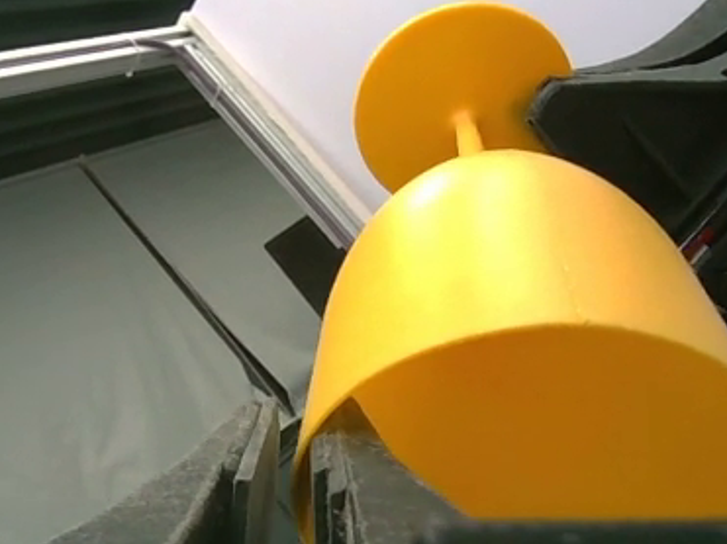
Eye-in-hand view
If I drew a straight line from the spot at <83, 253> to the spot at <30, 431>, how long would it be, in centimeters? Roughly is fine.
Estimated: 83 cm.
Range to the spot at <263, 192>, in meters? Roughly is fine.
Somewhere near 3.89 m.
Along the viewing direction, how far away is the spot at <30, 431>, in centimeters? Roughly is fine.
Depth: 265 cm.
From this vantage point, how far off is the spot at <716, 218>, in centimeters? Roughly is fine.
Around 29 cm.
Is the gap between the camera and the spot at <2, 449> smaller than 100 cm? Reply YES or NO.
NO
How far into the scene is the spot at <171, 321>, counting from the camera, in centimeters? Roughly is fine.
Somewhere near 322 cm.
